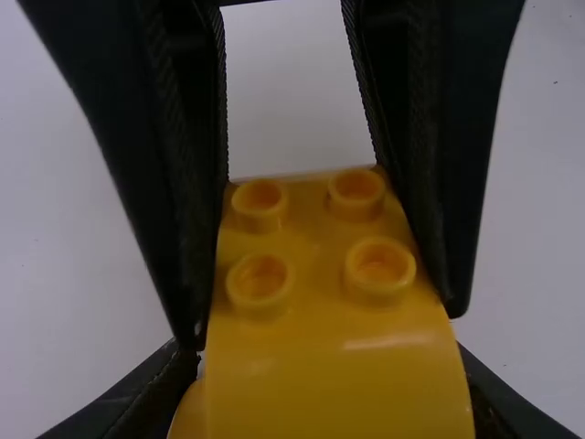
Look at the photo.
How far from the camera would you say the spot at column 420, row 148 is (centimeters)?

5.2

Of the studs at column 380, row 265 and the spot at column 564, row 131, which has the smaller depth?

studs at column 380, row 265

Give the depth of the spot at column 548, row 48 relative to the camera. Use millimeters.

216

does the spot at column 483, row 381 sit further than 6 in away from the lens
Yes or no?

No.

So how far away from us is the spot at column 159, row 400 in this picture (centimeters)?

7.4

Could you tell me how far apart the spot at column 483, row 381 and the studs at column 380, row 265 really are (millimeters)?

33

